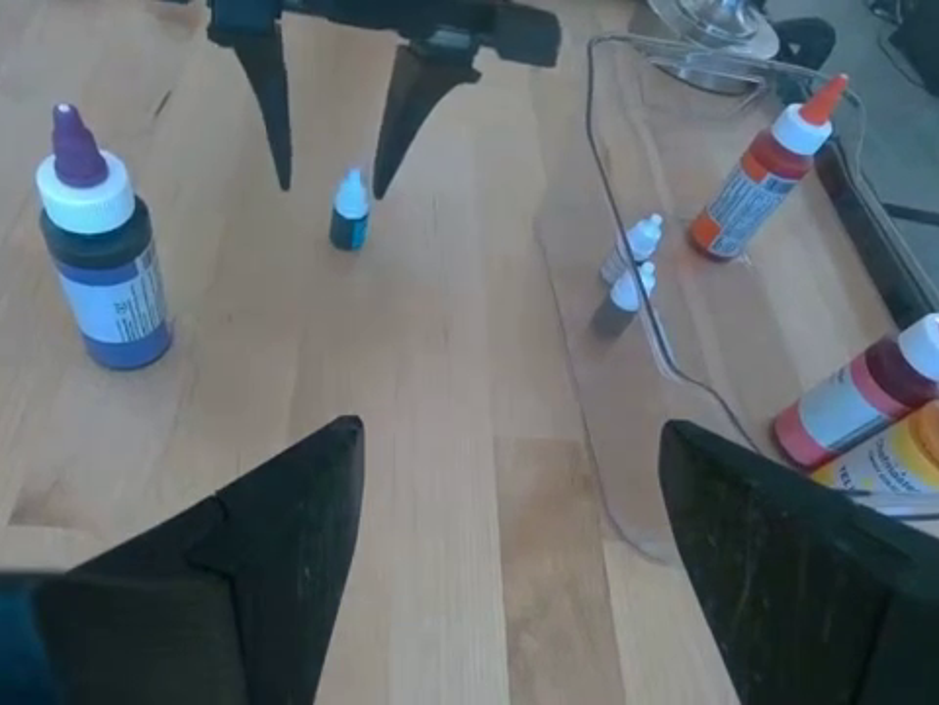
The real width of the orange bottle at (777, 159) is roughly 32mm.
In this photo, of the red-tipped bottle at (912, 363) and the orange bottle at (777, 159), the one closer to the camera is the red-tipped bottle.
